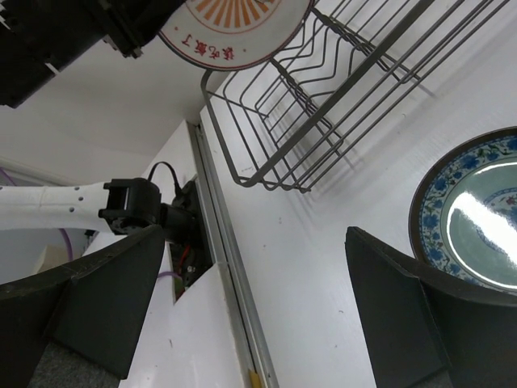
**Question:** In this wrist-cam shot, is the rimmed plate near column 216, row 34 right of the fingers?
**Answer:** no

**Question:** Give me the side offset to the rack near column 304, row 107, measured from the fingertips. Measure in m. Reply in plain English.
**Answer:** Probably 0.059 m to the right.

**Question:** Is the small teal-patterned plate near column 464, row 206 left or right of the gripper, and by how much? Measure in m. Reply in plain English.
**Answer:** It comes to 0.175 m to the right.

